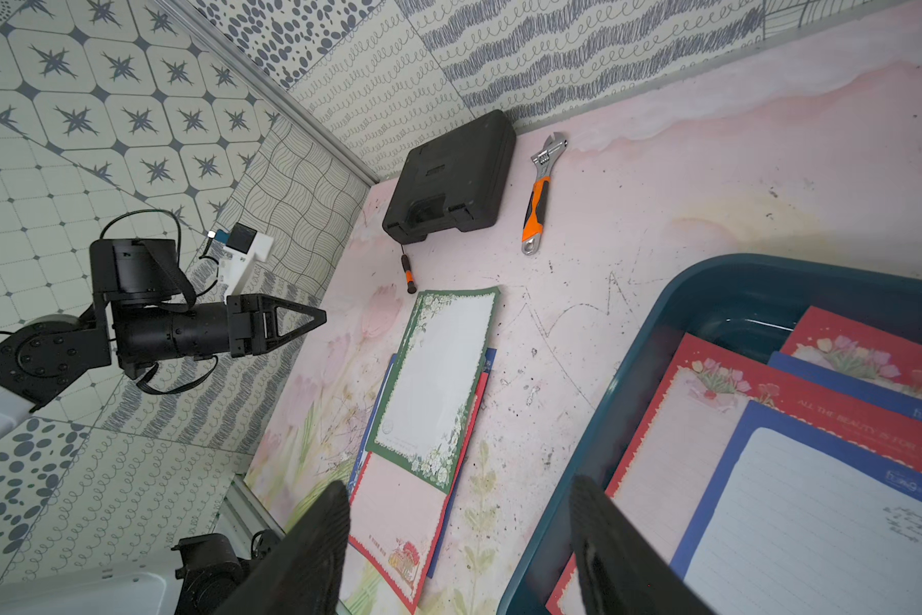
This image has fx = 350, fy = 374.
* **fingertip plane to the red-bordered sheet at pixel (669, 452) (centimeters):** 14.2
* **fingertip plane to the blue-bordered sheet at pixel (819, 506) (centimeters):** 8.5
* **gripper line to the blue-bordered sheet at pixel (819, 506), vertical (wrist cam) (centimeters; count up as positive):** -12.4
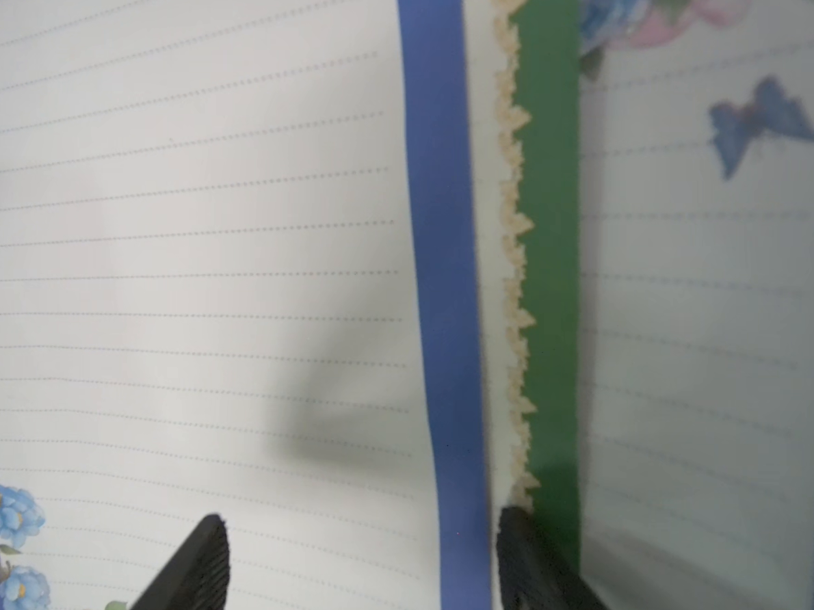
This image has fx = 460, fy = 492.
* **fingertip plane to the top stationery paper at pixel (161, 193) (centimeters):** 3.9
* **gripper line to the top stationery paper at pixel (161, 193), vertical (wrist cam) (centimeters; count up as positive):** +5.7
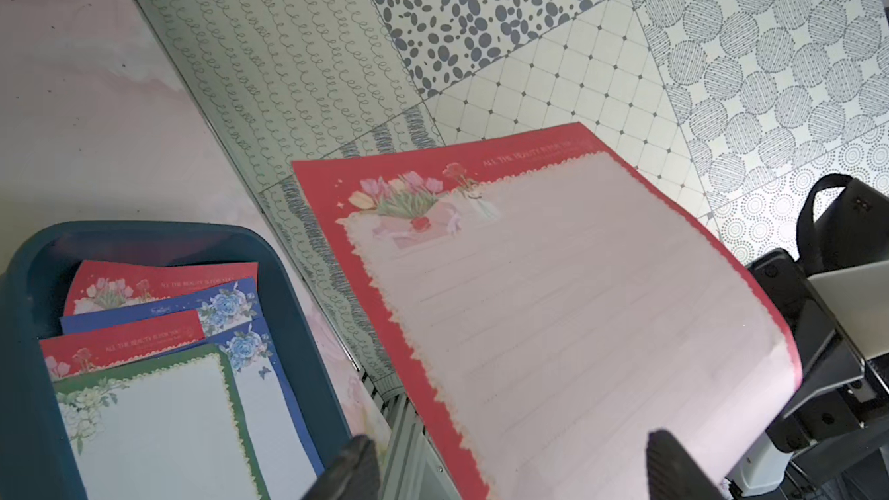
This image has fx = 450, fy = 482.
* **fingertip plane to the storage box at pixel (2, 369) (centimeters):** 11.9
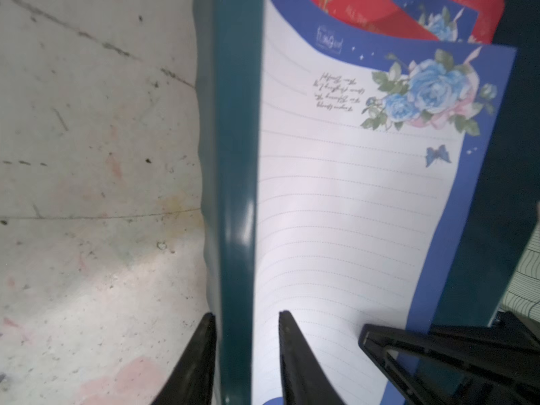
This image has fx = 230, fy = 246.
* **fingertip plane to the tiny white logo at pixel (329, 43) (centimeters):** 5.8
